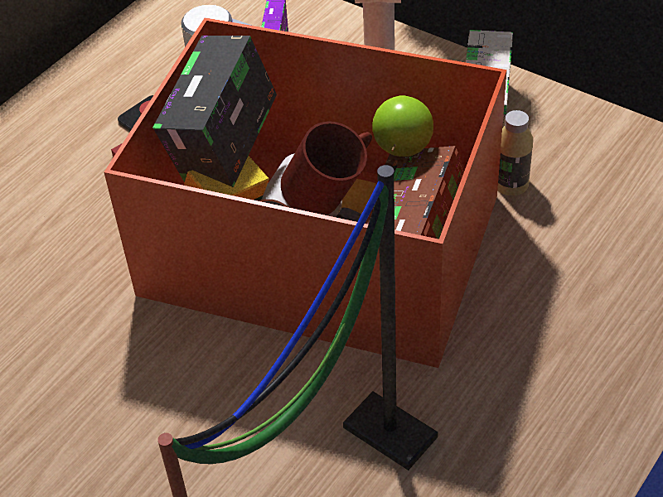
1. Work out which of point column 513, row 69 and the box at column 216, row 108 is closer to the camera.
the box at column 216, row 108
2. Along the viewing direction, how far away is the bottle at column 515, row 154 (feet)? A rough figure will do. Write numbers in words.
five feet
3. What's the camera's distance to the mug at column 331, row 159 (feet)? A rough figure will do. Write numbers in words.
five feet
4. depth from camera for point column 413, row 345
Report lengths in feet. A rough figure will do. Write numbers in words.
five feet
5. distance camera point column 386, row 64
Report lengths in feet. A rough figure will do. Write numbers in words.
five feet
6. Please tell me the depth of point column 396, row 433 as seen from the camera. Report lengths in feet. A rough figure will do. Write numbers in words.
five feet
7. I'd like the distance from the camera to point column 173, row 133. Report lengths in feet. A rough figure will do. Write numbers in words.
five feet
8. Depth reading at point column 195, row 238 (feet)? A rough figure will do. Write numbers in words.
five feet
